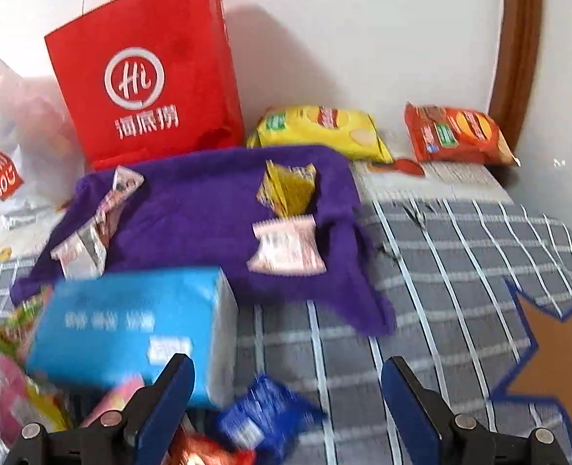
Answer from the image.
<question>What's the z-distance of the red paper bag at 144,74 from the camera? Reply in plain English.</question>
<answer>Estimated at 30.7cm.</answer>
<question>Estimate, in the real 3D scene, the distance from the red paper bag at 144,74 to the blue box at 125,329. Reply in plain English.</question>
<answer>About 30.6cm apart.</answer>
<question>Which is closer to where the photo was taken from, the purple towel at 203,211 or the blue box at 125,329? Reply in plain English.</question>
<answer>The blue box.</answer>
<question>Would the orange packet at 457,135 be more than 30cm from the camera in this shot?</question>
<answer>Yes.</answer>
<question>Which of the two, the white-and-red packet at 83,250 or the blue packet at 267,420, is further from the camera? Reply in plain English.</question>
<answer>It's the white-and-red packet.</answer>
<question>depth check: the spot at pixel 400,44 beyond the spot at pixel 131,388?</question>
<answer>Yes.</answer>
